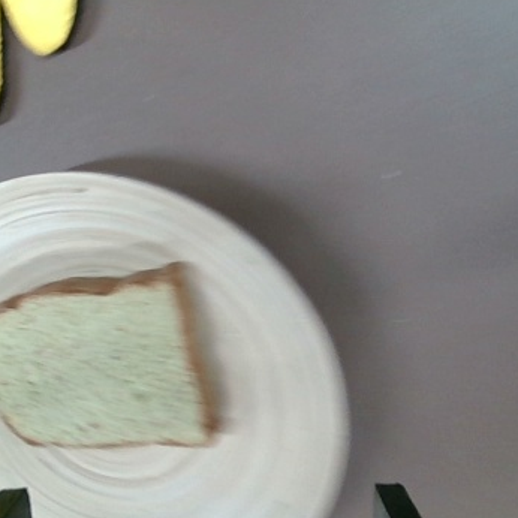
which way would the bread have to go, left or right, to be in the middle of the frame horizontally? Right.
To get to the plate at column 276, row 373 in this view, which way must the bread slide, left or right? Right.
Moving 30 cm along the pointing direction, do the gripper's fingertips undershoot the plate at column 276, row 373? No.
